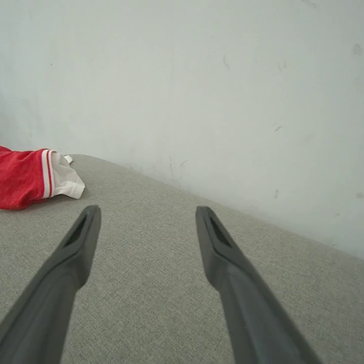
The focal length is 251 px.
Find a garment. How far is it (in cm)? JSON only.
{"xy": [14, 177], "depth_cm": 40.2}
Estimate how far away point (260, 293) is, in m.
0.067
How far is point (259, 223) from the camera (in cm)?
40.6
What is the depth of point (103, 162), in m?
0.637
